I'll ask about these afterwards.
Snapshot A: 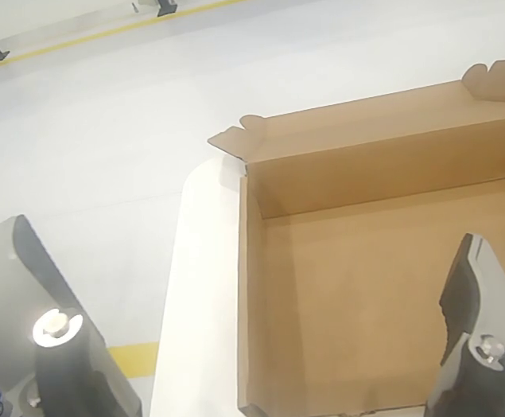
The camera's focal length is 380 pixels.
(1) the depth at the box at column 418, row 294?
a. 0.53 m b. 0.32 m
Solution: b. 0.32 m
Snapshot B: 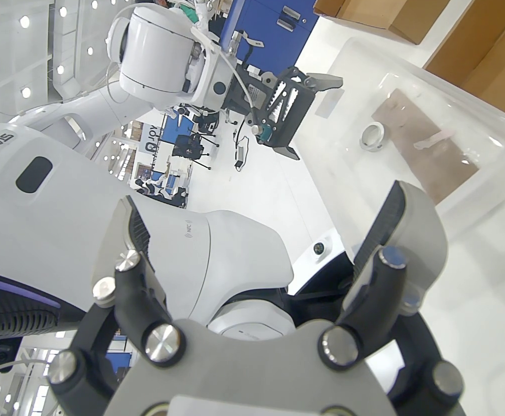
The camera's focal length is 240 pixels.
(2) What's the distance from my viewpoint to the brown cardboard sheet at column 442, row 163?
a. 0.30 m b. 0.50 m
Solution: a. 0.30 m
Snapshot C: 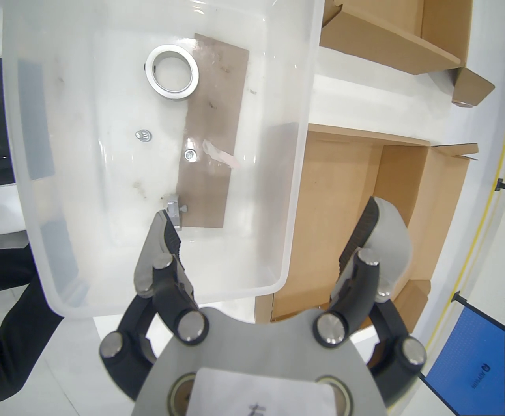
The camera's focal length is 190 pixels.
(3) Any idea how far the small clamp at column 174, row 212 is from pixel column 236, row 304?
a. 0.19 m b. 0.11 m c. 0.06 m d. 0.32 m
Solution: a. 0.19 m
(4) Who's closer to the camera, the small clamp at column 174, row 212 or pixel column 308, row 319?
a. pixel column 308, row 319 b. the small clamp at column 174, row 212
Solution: a. pixel column 308, row 319
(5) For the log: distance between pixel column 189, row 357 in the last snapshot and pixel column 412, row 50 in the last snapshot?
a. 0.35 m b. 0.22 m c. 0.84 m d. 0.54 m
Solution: a. 0.35 m
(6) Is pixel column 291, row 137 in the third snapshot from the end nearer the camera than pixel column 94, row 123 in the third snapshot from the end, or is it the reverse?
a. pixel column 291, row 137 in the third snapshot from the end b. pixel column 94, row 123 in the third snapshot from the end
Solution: a. pixel column 291, row 137 in the third snapshot from the end
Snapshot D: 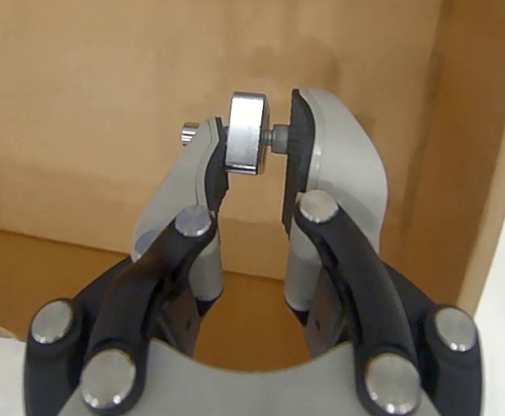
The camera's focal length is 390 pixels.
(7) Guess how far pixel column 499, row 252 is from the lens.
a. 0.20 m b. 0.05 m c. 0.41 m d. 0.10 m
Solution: a. 0.20 m
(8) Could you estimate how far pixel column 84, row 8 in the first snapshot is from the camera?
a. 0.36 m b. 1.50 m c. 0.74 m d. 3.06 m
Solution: d. 3.06 m
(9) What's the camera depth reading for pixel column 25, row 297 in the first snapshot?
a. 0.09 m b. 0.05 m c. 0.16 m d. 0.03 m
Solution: a. 0.09 m
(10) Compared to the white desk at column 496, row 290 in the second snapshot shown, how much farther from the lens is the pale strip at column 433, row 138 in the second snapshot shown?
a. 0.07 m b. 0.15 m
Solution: a. 0.07 m
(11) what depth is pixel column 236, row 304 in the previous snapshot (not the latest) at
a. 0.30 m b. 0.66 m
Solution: a. 0.30 m
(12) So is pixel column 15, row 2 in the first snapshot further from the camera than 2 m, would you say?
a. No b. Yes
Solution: b. Yes
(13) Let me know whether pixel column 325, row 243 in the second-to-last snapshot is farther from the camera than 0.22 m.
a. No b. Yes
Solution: b. Yes
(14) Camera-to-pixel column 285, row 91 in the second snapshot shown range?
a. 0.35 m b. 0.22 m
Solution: b. 0.22 m
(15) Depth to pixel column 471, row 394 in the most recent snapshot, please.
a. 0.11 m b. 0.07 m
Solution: b. 0.07 m
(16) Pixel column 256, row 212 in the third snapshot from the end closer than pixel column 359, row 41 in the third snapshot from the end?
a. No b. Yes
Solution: a. No
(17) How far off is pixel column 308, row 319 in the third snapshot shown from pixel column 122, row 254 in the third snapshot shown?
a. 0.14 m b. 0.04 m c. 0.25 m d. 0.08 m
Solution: c. 0.25 m
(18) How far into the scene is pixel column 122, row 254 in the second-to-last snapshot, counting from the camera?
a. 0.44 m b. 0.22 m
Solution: b. 0.22 m
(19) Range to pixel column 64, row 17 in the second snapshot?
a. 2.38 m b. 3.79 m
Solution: b. 3.79 m
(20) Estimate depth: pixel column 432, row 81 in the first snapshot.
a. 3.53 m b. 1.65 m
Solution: b. 1.65 m
